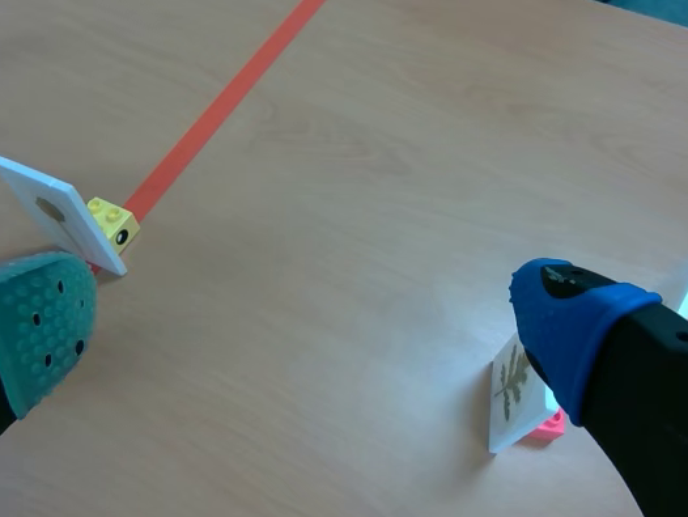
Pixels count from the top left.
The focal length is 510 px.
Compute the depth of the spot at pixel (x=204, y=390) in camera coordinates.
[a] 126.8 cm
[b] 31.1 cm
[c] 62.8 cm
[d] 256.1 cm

b

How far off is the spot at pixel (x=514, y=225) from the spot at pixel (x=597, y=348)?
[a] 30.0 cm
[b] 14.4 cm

a

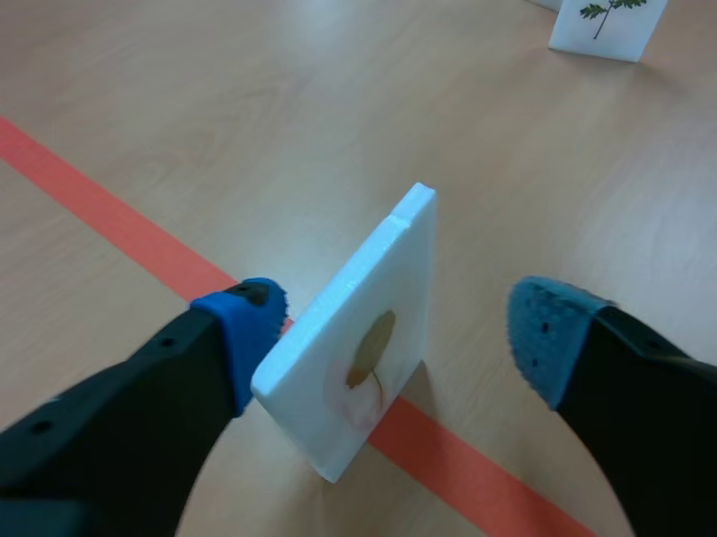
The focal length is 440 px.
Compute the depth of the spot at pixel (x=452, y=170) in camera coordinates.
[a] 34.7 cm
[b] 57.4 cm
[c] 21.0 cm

c

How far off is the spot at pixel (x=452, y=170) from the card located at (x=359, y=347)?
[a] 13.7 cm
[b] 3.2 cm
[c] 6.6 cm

a

